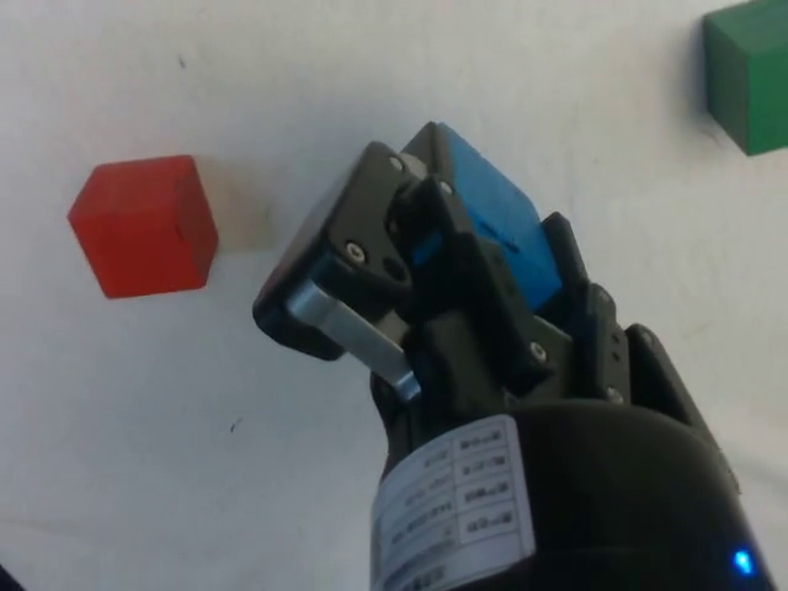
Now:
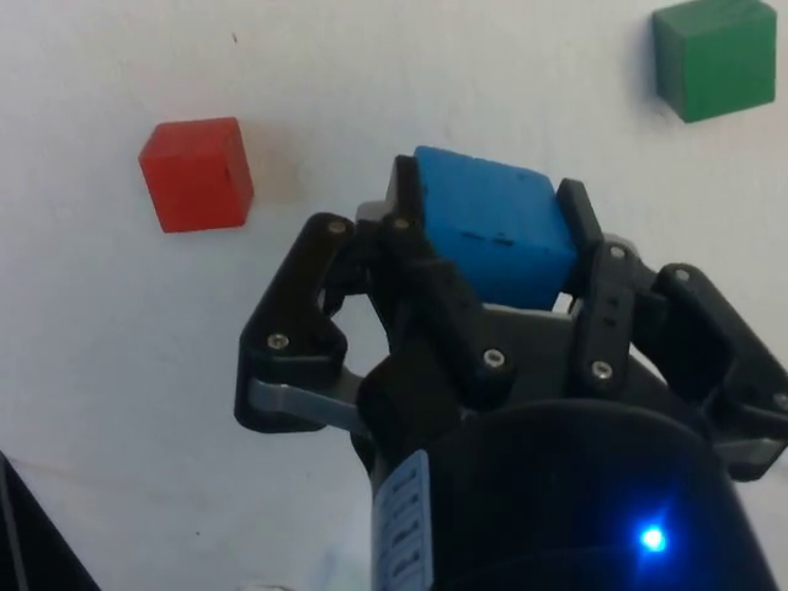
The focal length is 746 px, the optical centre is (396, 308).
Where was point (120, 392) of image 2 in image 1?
[82, 456]
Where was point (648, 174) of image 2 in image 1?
[693, 205]
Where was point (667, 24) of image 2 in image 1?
[725, 34]
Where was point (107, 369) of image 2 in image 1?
[65, 434]
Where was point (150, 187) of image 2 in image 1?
[86, 249]
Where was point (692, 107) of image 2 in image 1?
[756, 137]
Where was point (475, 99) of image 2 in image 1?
[483, 125]
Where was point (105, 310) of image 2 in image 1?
[56, 372]
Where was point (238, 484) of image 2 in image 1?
[224, 546]
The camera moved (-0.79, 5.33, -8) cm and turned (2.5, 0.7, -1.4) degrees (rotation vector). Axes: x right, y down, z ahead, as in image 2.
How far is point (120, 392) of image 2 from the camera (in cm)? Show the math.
In image 1: (82, 456)
Lens distortion: small
Without the rotation = (82, 456) rotated by (-2.5, -0.7, 1.4) degrees = (64, 483)
Parallax in y = 483 - 392 = 91 px
Pixels from centre = 483 - 308 = 175 px
Depth = (focal length · move down - pixels from centre · move ahead) / parallax = (746 · 5.33 - 175 · (-8)) / 91 = (3976.18 - (-1400)) / 91 = 5376.18 / 91 = 59.1 cm
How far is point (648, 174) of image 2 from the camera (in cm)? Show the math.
In image 1: (693, 205)
Lens distortion: small
Without the rotation = (693, 205) rotated by (-2.5, -0.7, 1.4) degrees = (683, 245)
Parallax in y = 245 - 174 = 71 px
Pixels from centre = 245 - 308 = -63 px
Depth = (focal length · move down - pixels from centre · move ahead) / parallax = (746 · 5.33 - (-63) · (-8)) / 71 = (3976.18 - 504) / 71 = 3472.18 / 71 = 48.9 cm
